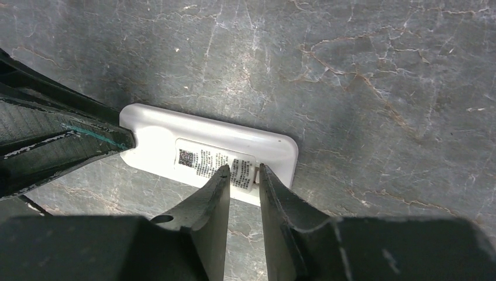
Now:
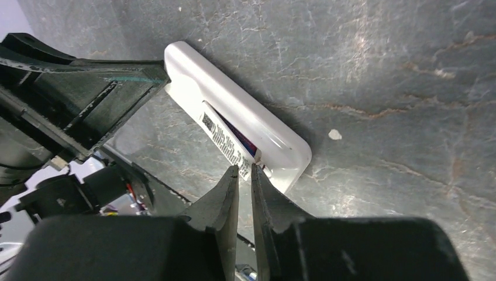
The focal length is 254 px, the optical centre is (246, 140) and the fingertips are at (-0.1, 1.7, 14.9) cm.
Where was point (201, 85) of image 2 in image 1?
[173, 128]
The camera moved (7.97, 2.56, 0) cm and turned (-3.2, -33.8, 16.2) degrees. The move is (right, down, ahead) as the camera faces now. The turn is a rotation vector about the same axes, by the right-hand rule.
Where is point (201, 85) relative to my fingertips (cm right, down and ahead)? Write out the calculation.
Same point in image 1: (173, 128)
Lens distortion: small
Corrected for the turn = (173, 128) rotated by (3.2, 33.8, -16.2) degrees = (323, 113)
Parallax in x = 323 - 201 = 122 px
Pixels from centre = 323 - 246 = 77 px
Depth = (focal length * move right - pixels from centre * move ahead) / parallax = (254 * 7.97 - 77 * 0) / 122 = (2024.38 - 0) / 122 = 2024.38 / 122 = 16.6 cm
Right of the camera = (x - centre x) * depth / focal length = (201 - 246) * 16.6 / 254 = -2.9 cm
Down from the camera = (y - centre y) * depth / focal length = (85 - 140) * 16.6 / 254 = -3.6 cm
From the fingertips = (right, down, depth) - fingertips = (-2.9, -3.6, 16.6) - (-0.1, 1.7, 14.9) = (-2.8, -5.3, 1.7) cm
Would the fingertips close on that exact spot? no
